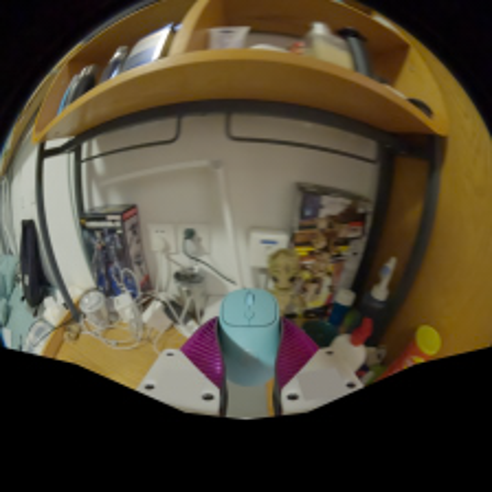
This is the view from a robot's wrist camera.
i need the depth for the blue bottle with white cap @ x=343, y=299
about 0.426 metres

